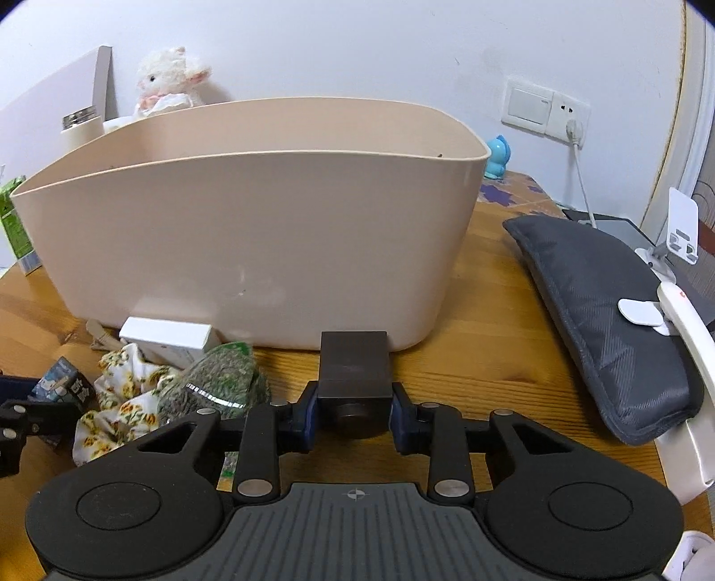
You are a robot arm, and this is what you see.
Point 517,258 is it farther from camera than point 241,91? No
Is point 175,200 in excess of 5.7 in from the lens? No
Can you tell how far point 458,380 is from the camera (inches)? 7 in
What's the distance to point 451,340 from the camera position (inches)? 8 in
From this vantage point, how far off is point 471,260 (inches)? 11 in
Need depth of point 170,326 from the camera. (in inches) 6 in
